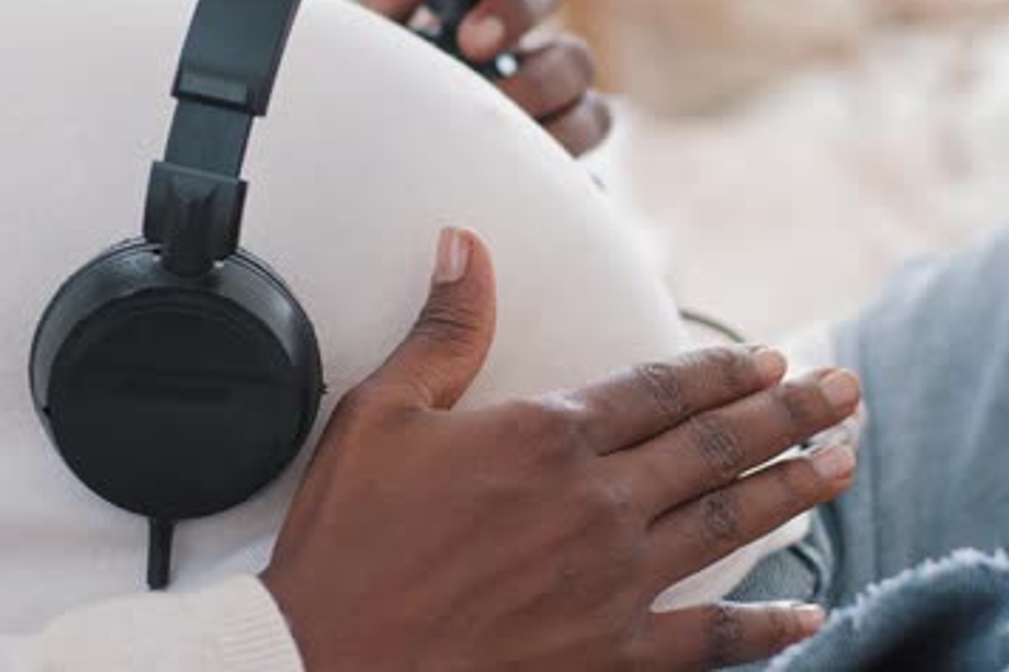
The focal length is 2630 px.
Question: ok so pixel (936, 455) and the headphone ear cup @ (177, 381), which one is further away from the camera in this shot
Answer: pixel (936, 455)

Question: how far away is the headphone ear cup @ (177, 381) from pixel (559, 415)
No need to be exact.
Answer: 10 centimeters

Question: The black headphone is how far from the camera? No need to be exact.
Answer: 63 centimeters

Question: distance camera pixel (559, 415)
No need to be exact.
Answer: 67 centimeters

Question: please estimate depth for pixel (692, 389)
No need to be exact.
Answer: 69 centimeters

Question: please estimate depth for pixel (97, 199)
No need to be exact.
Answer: 69 centimeters

